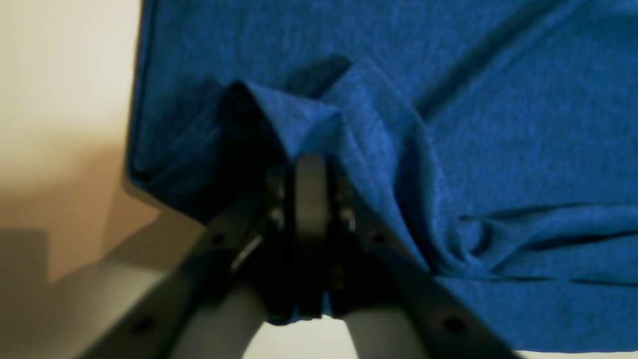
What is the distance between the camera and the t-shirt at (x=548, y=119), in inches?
8.0

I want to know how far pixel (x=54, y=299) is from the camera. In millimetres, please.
139

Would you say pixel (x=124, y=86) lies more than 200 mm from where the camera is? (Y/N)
N

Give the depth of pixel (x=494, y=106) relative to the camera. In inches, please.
7.7

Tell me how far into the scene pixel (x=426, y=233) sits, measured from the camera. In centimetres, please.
16.2

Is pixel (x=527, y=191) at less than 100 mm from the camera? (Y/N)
N

